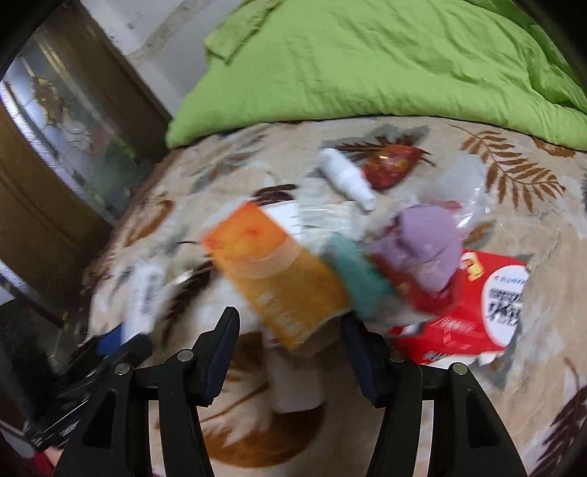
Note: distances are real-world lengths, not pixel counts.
[INFO] measured distance the spot at pixel x=183, y=361 to the spot at pixel x=229, y=442: 11.3 centimetres
[INFO] crumpled wrapper (x, y): x=429, y=246
[INFO] orange box visible: yep
[INFO] direct distance the spot at pixel x=185, y=332–the spot at pixel x=343, y=310: 16.8 centimetres
[INFO] small bottle pixel: x=347, y=178
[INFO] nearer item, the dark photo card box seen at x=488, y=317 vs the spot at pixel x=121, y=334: not visible
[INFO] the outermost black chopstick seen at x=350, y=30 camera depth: outermost black chopstick not found
